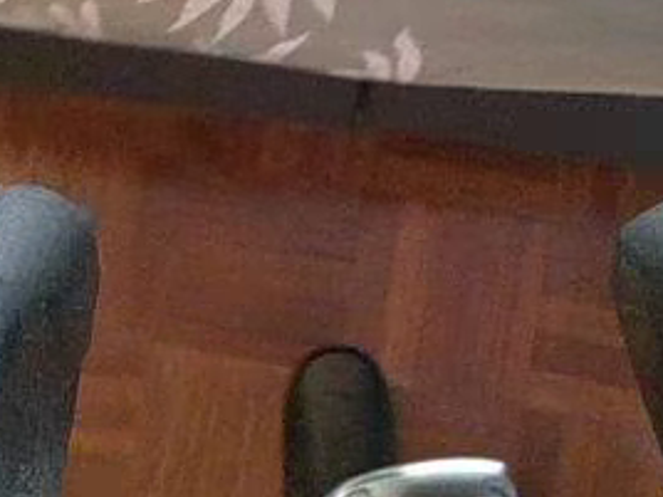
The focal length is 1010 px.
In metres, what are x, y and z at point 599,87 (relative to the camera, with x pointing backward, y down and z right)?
(-0.390, -0.063, 0.105)

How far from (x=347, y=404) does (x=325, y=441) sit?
31 millimetres

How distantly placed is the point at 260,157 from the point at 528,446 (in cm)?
26.8

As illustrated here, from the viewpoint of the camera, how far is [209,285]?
2.255 feet

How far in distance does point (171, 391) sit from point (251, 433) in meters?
0.06

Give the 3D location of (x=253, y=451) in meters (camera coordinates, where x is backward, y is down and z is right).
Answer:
(-0.685, 0.138, -0.055)

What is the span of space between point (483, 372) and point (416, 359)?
0.151 feet

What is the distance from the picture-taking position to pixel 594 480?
0.68 m

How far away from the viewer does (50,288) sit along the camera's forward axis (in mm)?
82

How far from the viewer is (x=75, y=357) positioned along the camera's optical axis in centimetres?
9.5

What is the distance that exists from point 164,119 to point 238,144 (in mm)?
55

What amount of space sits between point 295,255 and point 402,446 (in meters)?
0.15

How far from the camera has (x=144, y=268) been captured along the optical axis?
2.256 feet

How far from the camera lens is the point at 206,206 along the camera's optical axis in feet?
2.26

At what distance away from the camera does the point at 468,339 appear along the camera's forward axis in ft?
2.25

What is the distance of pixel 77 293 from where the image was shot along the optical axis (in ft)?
0.30

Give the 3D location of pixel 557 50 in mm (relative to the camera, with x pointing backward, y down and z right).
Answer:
(-371, -74, 84)

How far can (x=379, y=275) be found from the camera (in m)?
0.69
